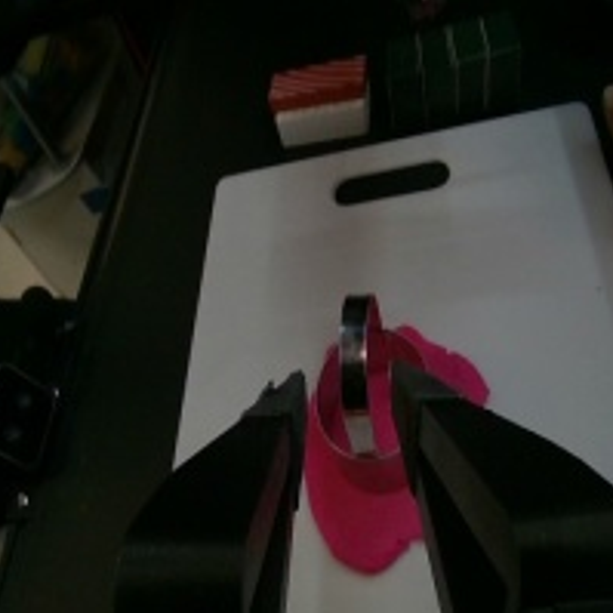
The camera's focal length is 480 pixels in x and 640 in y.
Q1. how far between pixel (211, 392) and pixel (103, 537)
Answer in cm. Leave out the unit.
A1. 9.2

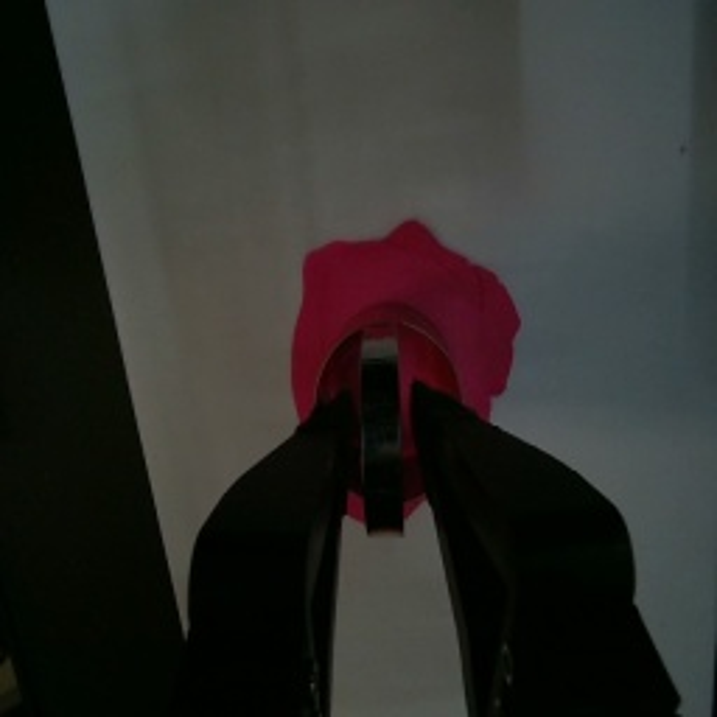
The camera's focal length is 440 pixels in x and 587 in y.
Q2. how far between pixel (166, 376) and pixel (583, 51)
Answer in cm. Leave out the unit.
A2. 22.2

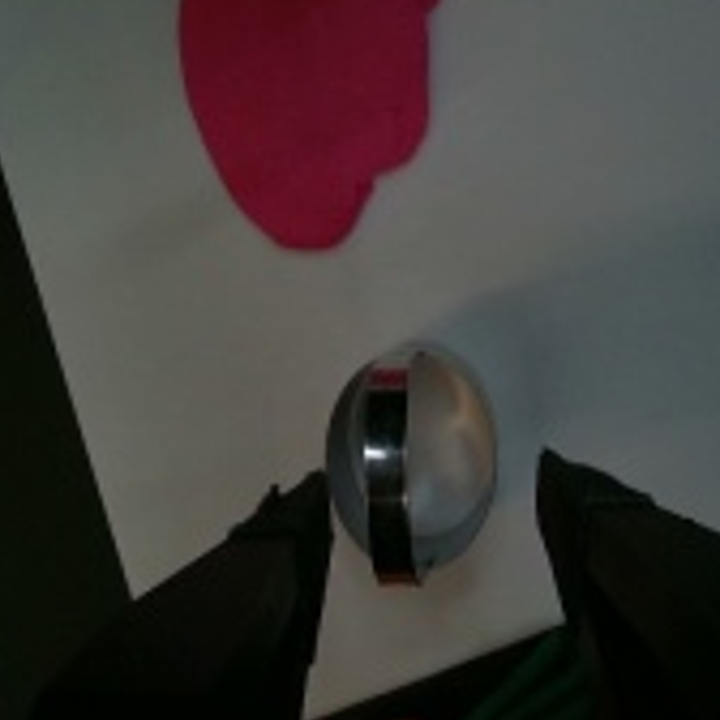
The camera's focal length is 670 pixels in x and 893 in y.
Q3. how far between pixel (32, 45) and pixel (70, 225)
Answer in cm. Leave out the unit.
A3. 5.4

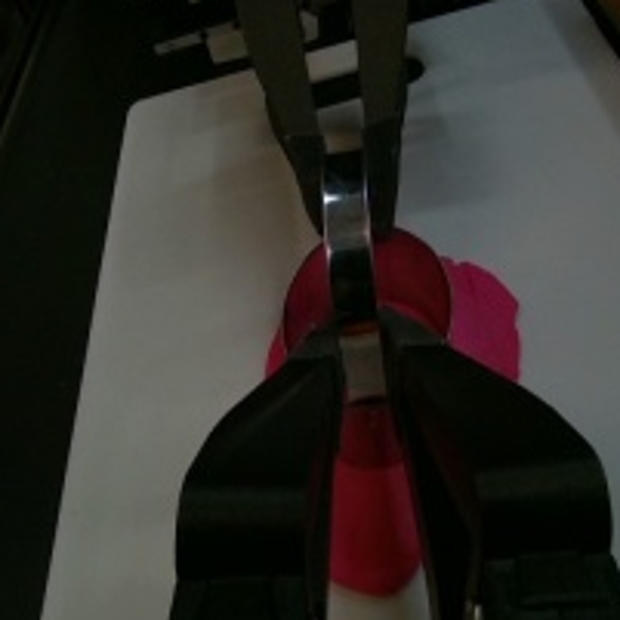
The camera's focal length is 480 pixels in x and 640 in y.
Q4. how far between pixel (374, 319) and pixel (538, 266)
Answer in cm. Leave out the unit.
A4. 10.3

